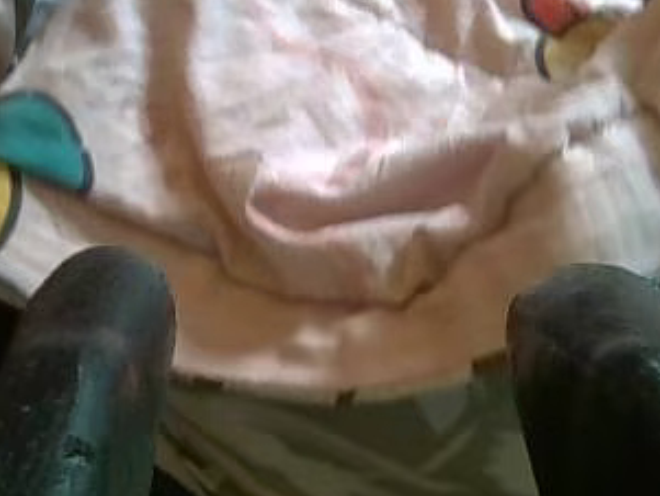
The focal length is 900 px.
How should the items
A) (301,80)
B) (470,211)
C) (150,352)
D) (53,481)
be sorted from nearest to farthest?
(53,481) < (150,352) < (470,211) < (301,80)

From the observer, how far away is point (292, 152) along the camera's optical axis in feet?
1.18

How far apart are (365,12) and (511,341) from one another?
345mm

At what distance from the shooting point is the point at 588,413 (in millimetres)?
81

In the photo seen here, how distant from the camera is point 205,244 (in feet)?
1.16

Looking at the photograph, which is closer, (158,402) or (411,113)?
(158,402)

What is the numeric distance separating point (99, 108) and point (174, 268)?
7.1 cm

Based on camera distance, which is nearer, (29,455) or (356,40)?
(29,455)

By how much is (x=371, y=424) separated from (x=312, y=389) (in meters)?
0.07

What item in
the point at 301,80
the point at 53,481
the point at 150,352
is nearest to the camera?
the point at 53,481

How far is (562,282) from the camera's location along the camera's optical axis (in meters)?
0.10

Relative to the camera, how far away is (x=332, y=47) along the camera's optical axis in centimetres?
40.4

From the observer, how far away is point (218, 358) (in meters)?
0.34

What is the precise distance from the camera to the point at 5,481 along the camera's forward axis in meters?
0.06

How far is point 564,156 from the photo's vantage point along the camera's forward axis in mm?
307

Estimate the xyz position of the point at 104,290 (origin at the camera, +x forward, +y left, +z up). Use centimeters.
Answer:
(8.8, 2.3, -0.4)

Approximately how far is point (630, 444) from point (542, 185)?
0.24 m

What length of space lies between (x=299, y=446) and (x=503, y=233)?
163 millimetres

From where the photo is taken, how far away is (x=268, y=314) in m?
0.35

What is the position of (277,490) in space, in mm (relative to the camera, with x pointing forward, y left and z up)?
(458, 27, -126)

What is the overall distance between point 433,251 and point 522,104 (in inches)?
3.85

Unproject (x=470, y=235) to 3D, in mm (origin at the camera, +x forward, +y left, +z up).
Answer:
(328, -51, 4)

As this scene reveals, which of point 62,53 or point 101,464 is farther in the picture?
point 62,53
